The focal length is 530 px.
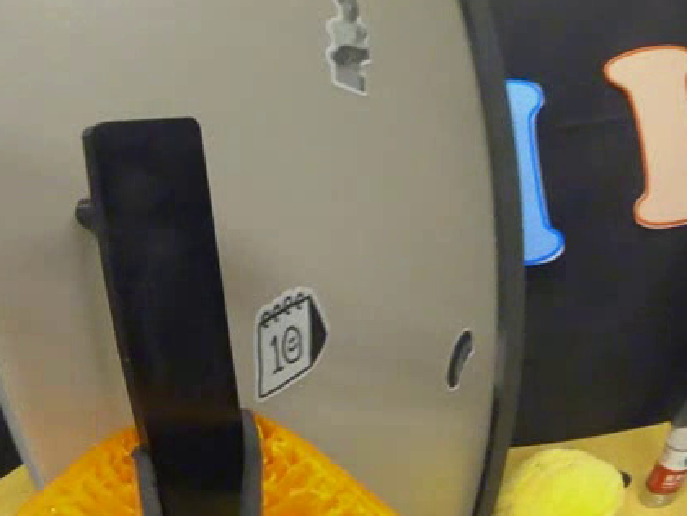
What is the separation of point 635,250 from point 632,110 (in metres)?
0.245

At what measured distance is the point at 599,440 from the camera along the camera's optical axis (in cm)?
78.1

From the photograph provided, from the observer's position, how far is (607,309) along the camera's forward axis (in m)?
0.804

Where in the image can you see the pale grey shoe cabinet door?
(203, 10)

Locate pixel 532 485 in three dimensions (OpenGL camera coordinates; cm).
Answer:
(25.0, -32.0, -58.0)

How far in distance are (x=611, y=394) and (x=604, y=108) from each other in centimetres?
53.5

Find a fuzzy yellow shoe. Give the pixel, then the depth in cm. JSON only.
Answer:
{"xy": [557, 498], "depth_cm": 54.7}

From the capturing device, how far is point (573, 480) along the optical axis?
560 mm

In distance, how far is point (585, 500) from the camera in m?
0.527

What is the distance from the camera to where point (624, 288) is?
0.789m

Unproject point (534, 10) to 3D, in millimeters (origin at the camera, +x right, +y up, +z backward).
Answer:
(323, 420, -717)

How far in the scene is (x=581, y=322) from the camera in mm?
821

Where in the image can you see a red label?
(679, 444)

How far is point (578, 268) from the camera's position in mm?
802

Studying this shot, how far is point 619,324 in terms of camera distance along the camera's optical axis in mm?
804

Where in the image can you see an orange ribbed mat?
(323, 508)
